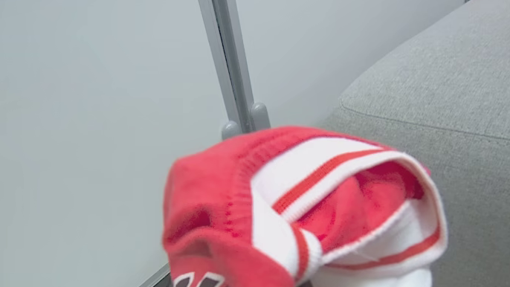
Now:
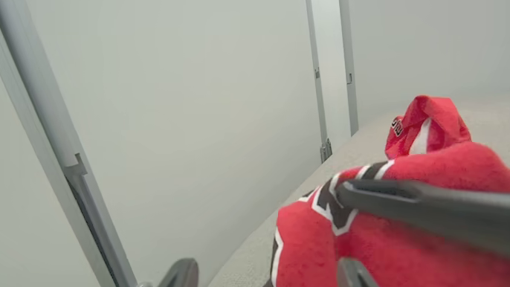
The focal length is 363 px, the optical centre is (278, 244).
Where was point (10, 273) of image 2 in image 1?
[145, 53]
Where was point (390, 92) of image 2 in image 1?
out of view
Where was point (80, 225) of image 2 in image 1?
[210, 17]
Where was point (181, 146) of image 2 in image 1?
out of view
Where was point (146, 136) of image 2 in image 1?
out of view
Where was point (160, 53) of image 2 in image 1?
out of view
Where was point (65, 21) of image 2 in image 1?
out of view
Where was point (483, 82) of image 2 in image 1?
out of view
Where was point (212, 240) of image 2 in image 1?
[329, 74]
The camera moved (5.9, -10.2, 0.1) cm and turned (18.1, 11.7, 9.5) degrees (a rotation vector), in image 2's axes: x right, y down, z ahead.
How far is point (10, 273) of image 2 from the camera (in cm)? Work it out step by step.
Same point in image 1: (145, 53)
Lens distortion: too large to triangulate
Depth by eye ≈ 48.1 cm
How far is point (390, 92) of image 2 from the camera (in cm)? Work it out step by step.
Same point in image 1: out of view, so can't triangulate
Depth by eye ≈ 123.1 cm
